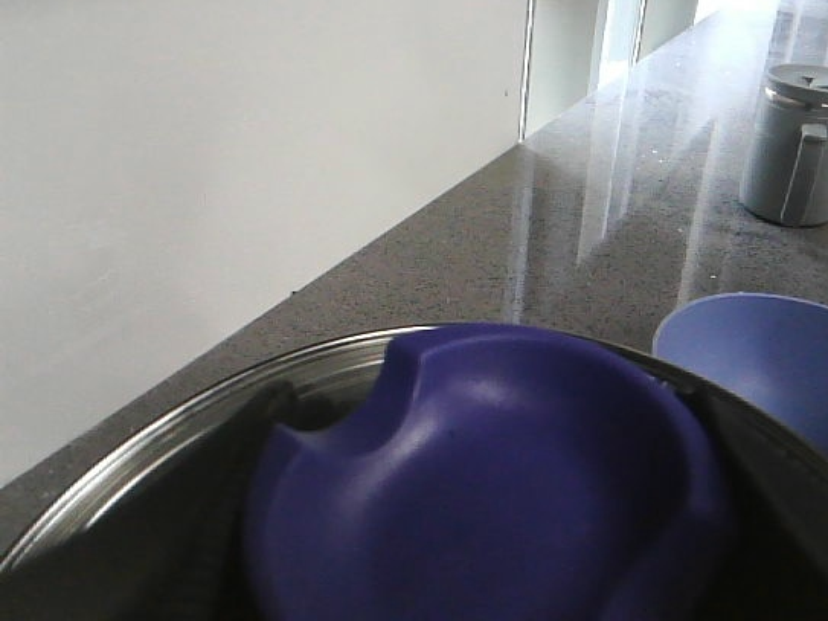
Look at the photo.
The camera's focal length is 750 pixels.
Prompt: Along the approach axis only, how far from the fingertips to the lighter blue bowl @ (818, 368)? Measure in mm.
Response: 288 millimetres

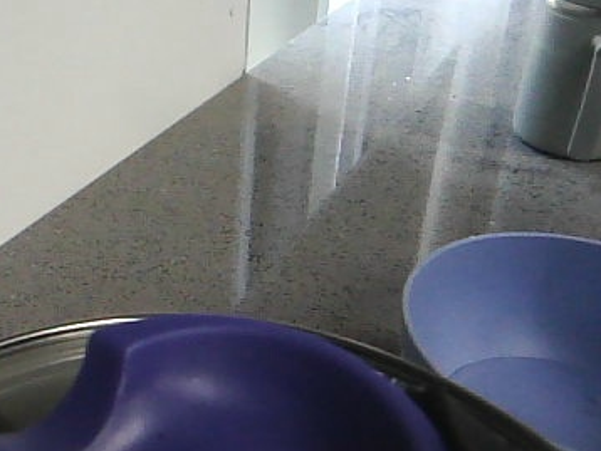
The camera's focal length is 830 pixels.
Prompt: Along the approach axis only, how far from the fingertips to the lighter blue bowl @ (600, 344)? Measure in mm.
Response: 251 millimetres

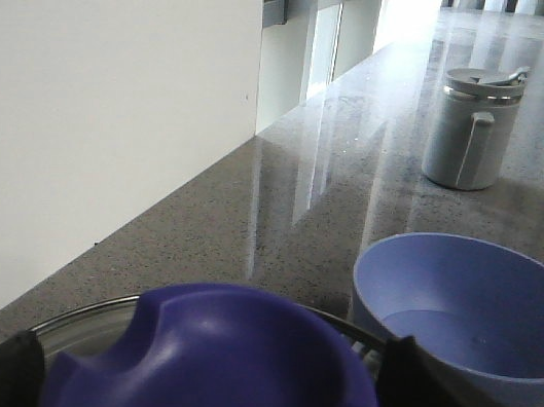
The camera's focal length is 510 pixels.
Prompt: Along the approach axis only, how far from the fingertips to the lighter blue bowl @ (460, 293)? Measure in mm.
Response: 253 millimetres

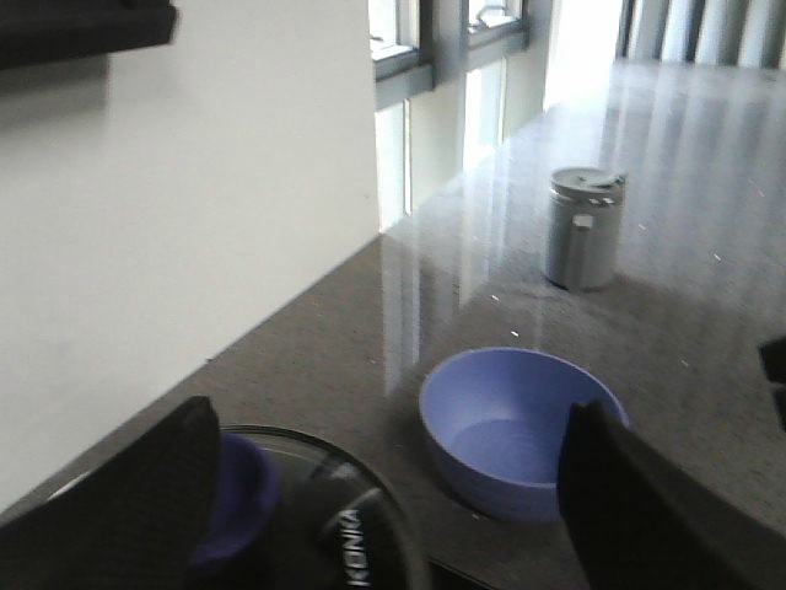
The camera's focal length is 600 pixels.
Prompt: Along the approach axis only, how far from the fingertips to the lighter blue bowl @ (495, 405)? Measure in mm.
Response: 338 millimetres

